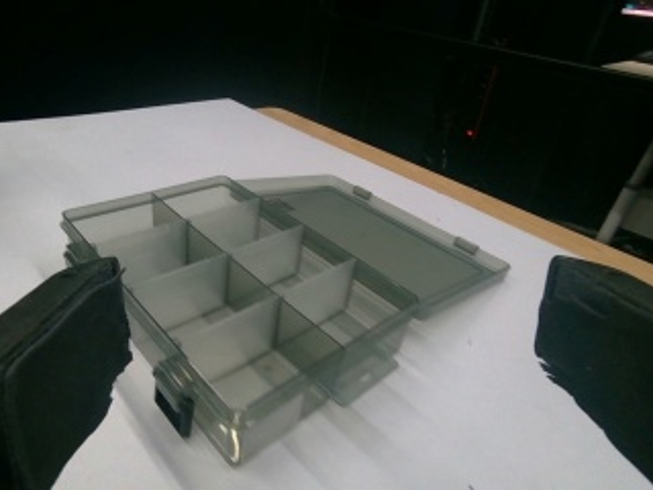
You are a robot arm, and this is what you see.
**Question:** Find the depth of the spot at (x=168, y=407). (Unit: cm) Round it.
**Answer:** 20 cm

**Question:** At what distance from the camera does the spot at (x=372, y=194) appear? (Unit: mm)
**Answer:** 439 mm

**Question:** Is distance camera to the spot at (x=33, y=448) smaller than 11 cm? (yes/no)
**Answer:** yes

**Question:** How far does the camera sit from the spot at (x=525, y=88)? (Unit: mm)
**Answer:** 1735 mm

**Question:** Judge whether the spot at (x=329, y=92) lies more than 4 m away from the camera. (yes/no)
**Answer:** no

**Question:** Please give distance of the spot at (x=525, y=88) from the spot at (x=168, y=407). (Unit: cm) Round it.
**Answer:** 186 cm

